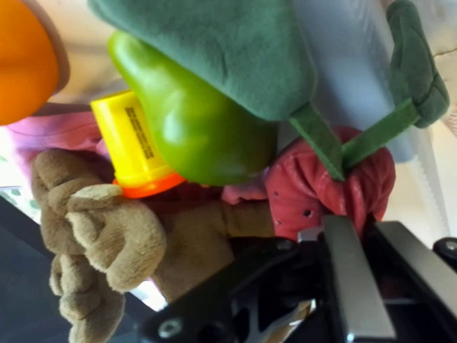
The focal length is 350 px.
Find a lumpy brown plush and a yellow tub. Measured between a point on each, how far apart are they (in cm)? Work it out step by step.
Lumpy brown plush: pixel (122, 233), depth ≈ 18.5 cm
Yellow tub: pixel (127, 138), depth ≈ 18.6 cm
Offset in the image plane ≈ 5.0 cm
Depth offset = 18.6 - 18.5 = 0.1 cm
Straight-line distance = sqrt(offset in the image plane^2 + depth offset^2) = sqrt(5.0^2 + 0.1^2) = 5.0 cm
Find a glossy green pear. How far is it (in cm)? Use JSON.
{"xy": [178, 114], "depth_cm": 14.5}
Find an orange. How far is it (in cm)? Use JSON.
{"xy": [12, 61], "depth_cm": 17.3}
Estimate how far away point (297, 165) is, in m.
0.15
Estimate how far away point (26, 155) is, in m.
0.23
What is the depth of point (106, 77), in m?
0.21
